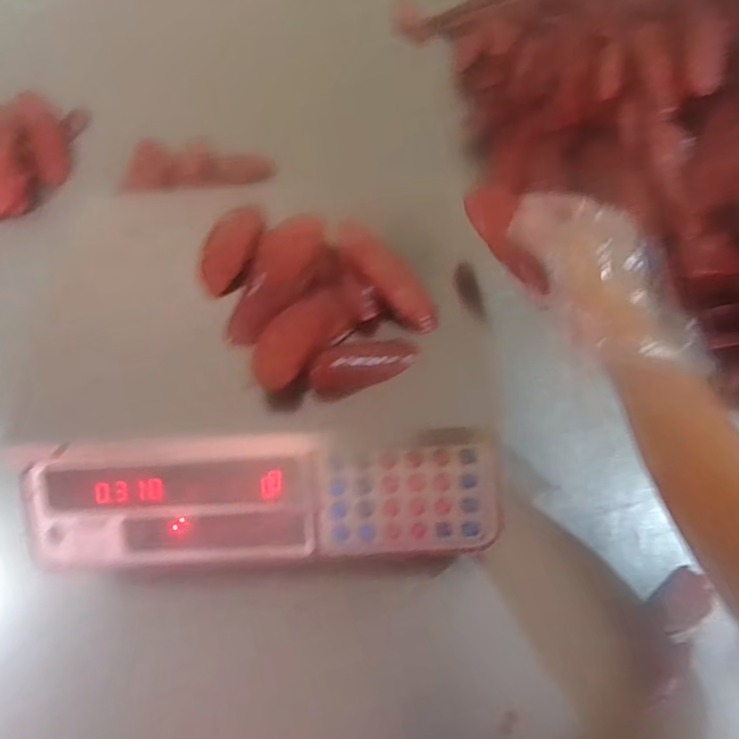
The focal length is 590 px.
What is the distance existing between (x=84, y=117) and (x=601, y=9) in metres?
0.62

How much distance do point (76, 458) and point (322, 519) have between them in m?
0.18

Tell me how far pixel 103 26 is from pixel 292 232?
42.51 inches

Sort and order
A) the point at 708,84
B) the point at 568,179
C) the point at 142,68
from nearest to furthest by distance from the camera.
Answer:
1. the point at 708,84
2. the point at 568,179
3. the point at 142,68

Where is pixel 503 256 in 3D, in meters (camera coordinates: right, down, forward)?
(0.099, -0.083, 0.436)

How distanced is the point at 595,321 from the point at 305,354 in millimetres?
193

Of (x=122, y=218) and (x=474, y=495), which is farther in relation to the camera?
(x=122, y=218)

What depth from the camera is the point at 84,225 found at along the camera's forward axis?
1.697 feet

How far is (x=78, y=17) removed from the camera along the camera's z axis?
1211 mm

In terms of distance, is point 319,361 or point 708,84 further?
point 708,84

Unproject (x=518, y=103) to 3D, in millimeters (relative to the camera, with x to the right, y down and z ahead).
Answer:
(162, -288, 644)

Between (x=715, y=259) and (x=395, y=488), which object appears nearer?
(x=395, y=488)

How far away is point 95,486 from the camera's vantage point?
1.449ft

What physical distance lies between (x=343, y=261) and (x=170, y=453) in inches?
7.57

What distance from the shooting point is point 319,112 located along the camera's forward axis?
2.651ft

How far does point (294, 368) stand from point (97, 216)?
0.25m

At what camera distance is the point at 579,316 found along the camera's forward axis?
1.213 feet

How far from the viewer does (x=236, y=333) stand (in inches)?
17.82

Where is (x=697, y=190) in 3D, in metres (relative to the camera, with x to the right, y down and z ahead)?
(0.279, -0.152, 0.505)

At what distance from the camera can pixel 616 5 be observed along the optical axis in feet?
1.82

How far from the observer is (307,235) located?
0.46 meters

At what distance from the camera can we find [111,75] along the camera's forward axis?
1260 millimetres

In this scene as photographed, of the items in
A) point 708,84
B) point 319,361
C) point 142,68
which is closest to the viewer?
point 319,361
